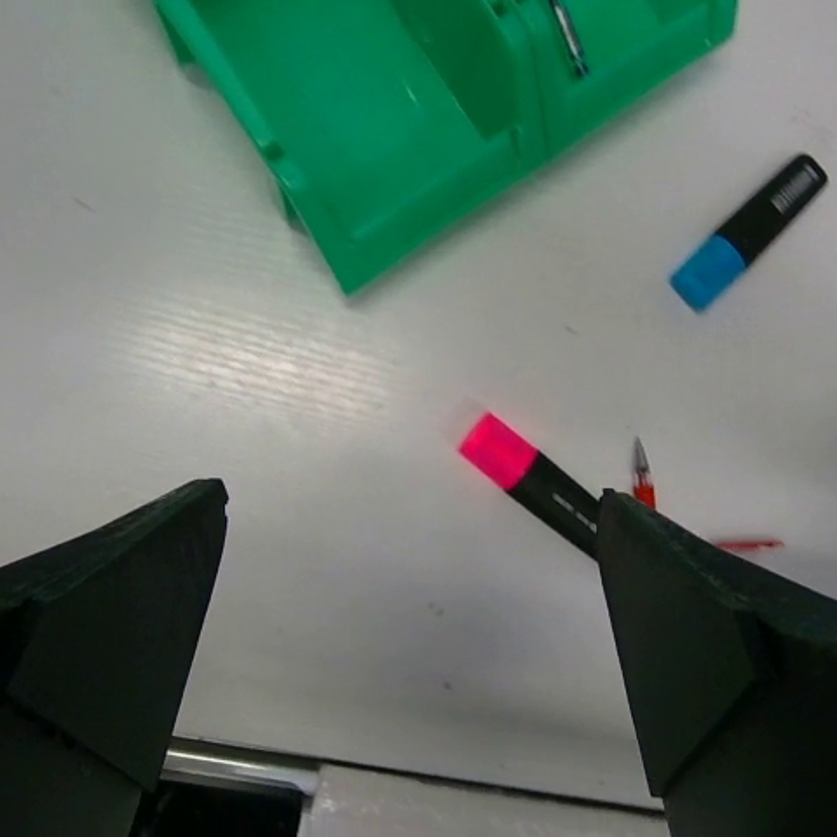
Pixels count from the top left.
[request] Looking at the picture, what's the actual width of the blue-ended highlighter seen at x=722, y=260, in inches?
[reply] 1.0 inches.
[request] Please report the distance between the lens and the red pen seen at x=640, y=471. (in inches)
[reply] 14.2 inches.
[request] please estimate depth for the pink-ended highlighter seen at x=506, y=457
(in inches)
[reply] 13.3 inches.
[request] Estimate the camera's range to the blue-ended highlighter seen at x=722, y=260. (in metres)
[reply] 0.355 metres.
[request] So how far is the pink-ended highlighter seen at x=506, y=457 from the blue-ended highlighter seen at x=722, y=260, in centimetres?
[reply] 15.4 centimetres.
